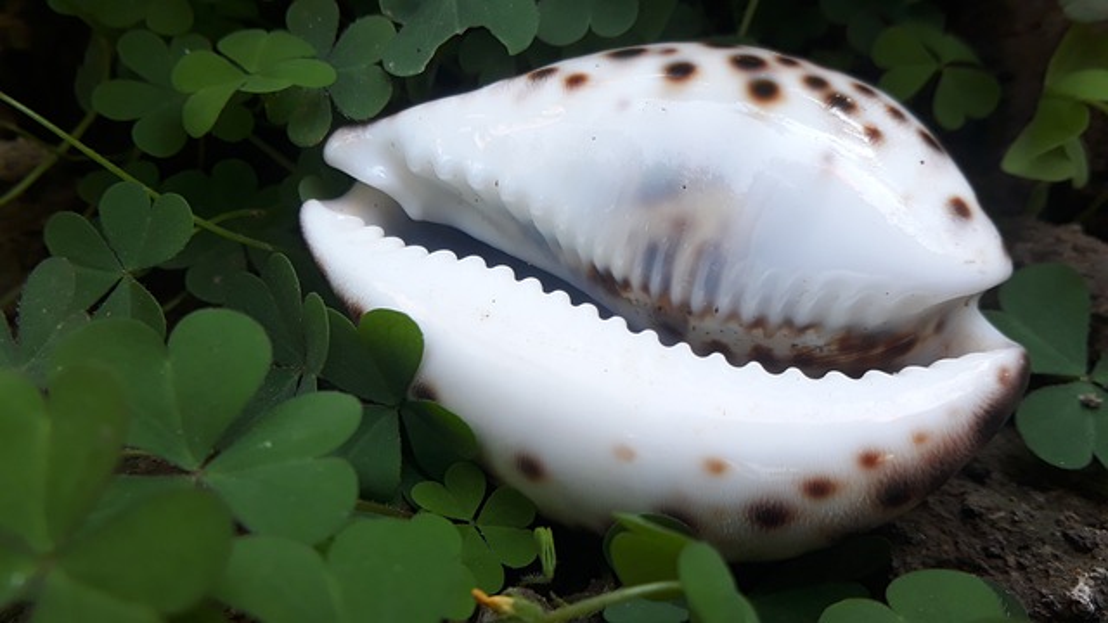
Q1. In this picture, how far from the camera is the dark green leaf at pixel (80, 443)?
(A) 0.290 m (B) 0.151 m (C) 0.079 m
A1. (B) 0.151 m

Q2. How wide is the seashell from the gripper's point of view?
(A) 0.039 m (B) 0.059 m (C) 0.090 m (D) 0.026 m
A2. (B) 0.059 m

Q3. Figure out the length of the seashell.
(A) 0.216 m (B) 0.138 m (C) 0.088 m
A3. (C) 0.088 m

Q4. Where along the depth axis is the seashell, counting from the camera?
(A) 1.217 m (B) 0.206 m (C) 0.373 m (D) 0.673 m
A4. (B) 0.206 m

